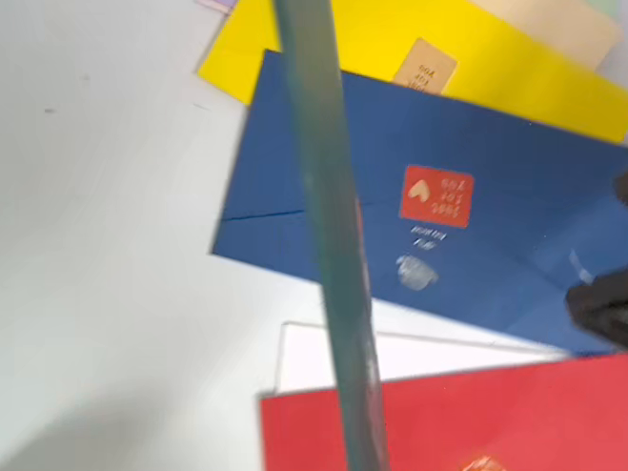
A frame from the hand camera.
<question>please estimate depth for pixel (410, 109)</question>
<answer>I'd estimate 0.353 metres.</answer>
<question>What is the depth value of pixel (325, 400)?</question>
<answer>Its depth is about 0.330 metres.</answer>
<question>From where this photo was taken, how far away is pixel (436, 401)?</question>
<answer>Pixel (436, 401) sits about 0.326 metres away.</answer>
<question>closer one? pixel (68, 66) / pixel (321, 405)</question>
<answer>Going with pixel (321, 405).</answer>
